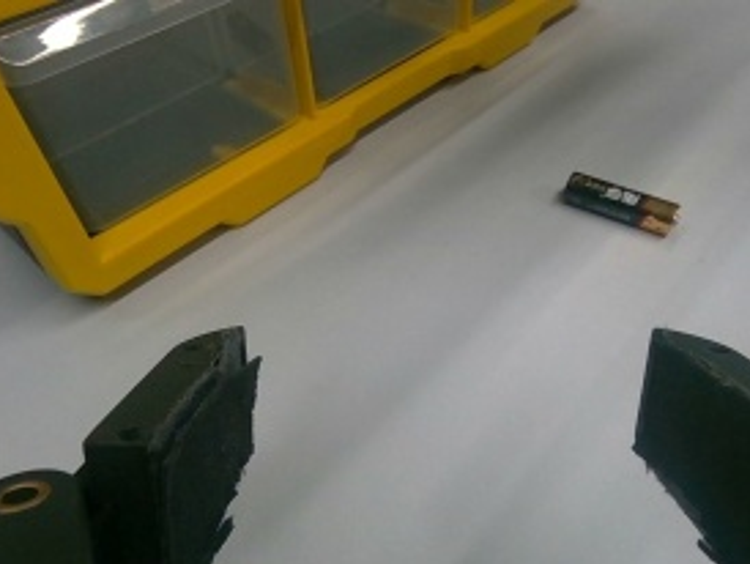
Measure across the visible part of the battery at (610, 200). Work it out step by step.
Physical span ≈ 4.8 cm
Opposite edges: (567, 186), (674, 221)
Span in the image = √((674 − 567)² + (221 − 186)²) = 113 px
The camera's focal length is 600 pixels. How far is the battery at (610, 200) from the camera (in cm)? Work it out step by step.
Depth = focal length × physical span / span in the image = 600 × 4.8 / 113 = 25.5 cm
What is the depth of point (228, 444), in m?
0.085
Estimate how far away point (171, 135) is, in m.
0.236
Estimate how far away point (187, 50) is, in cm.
22.1
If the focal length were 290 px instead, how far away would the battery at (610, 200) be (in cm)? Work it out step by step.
Depth = focal length × physical span / span in the image = 290 × 4.8 / 113 = 12.3 cm
